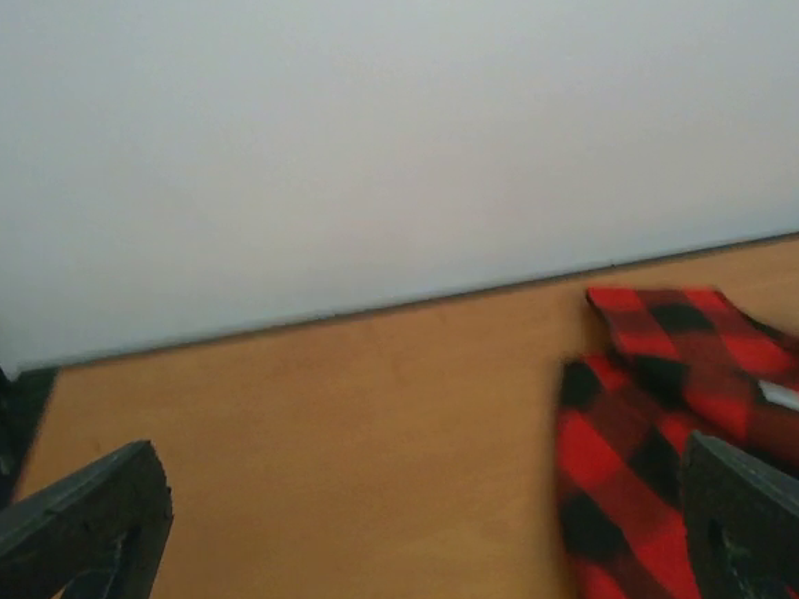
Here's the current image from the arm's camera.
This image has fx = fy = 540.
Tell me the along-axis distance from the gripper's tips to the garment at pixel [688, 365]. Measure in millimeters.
214
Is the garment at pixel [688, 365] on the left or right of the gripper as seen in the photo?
right
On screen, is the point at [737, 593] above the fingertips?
no
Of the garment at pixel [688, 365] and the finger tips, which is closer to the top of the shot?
the garment at pixel [688, 365]
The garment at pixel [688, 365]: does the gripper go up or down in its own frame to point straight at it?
down
